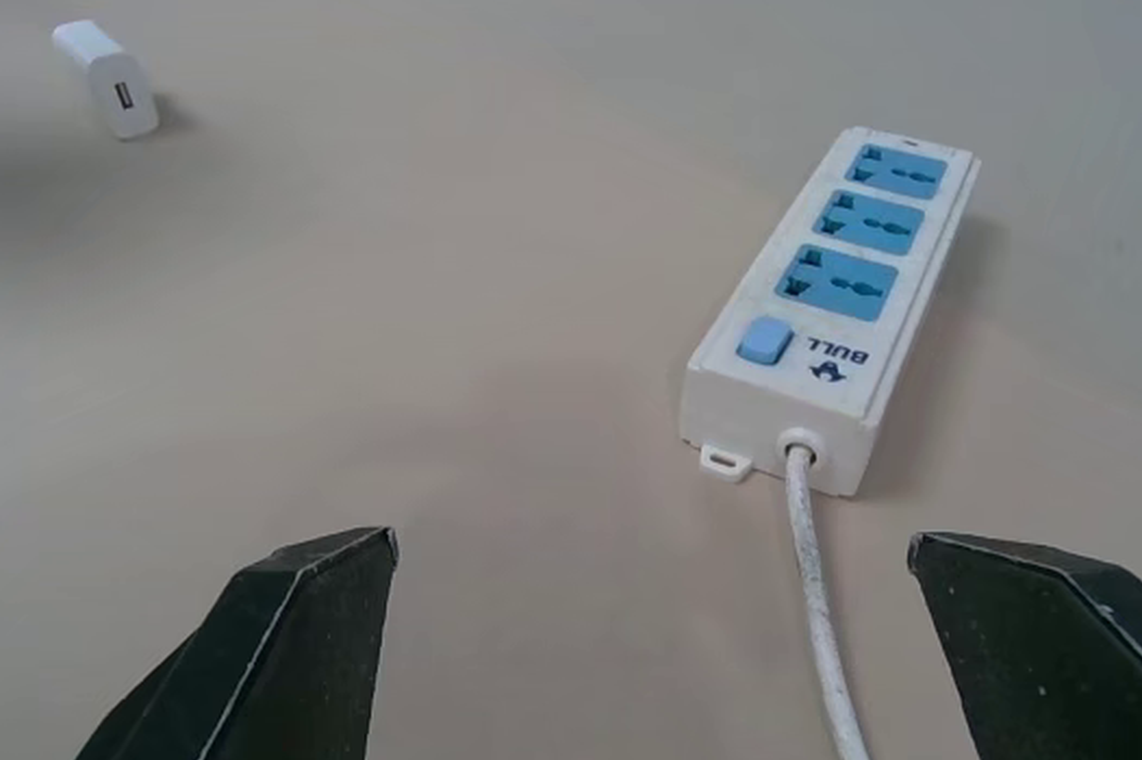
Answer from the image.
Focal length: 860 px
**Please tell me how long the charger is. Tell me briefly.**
Approximately 62 millimeters.

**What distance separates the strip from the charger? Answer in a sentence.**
That's roughly 344 millimeters.

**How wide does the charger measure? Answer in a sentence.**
It's about 24 millimeters across.

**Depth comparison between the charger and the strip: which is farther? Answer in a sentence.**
The charger lies farther out.

